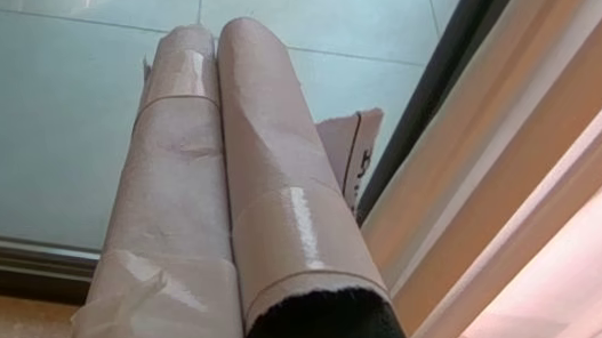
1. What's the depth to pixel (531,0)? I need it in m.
0.499 metres.
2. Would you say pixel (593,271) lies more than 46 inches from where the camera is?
No.
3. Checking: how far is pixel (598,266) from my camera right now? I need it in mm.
908 millimetres.
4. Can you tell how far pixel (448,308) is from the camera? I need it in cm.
85.8 centimetres.
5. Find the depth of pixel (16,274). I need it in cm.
100.8 centimetres.
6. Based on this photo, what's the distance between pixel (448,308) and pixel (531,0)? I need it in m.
0.442 metres.
